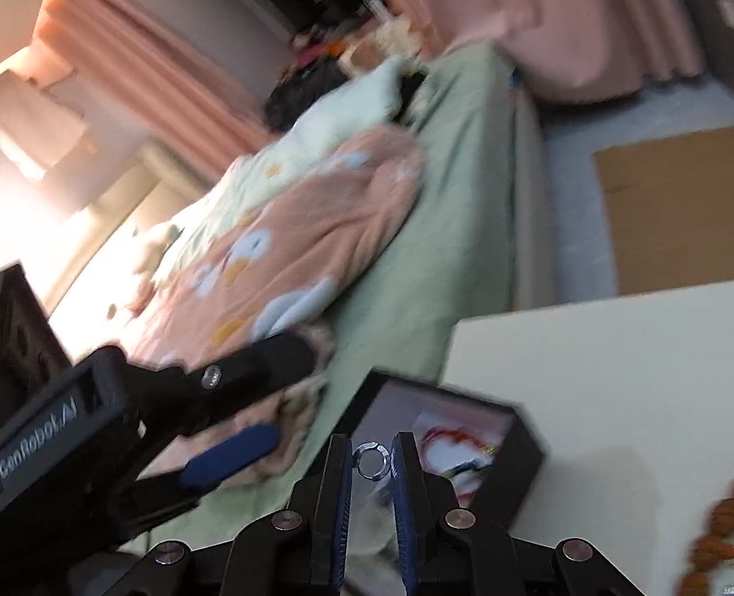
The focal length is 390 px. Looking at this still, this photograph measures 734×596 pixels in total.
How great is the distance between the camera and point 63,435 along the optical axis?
0.231 feet

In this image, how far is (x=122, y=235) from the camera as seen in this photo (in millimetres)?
1589

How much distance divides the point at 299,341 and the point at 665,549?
0.191 meters

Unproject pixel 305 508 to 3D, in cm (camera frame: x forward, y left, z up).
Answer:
(7.7, 1.4, -4.7)

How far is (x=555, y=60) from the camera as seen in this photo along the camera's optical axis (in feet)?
3.393

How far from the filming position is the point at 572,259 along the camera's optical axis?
842 millimetres

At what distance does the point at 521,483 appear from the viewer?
0.551 ft

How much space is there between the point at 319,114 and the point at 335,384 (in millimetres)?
723

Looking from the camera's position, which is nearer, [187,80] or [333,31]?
[187,80]

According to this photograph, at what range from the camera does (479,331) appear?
0.281 m

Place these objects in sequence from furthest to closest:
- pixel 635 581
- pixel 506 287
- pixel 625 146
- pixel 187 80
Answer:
1. pixel 187 80
2. pixel 625 146
3. pixel 506 287
4. pixel 635 581

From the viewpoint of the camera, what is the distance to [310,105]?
1.706 metres

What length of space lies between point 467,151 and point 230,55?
1.939 m

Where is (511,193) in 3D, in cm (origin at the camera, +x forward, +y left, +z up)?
(68.4, -27.3, 20.5)

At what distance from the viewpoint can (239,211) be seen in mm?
981

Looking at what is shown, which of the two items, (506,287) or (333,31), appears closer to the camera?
(506,287)

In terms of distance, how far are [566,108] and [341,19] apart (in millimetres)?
1612

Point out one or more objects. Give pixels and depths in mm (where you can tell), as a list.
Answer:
- small silver ring (371, 461)
- box (524, 449): 165 mm
